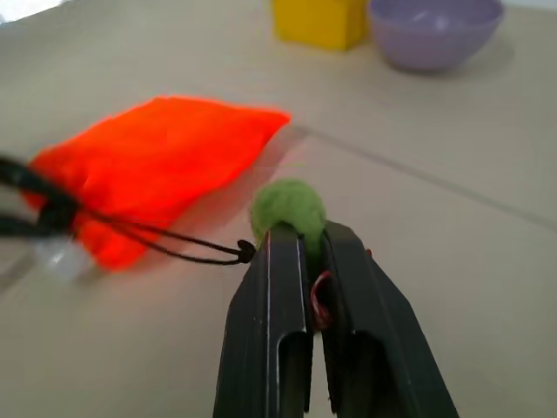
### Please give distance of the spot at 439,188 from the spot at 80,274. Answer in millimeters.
267 millimeters

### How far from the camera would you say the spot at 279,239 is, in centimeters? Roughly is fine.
The camera is 8 centimeters from the spot at 279,239.

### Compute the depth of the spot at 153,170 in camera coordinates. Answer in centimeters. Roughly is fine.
I'd estimate 25 centimeters.

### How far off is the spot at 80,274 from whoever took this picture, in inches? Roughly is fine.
It's roughly 9 inches from the lens.

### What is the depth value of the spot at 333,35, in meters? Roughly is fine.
About 0.42 meters.

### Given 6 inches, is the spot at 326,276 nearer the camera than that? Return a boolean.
true

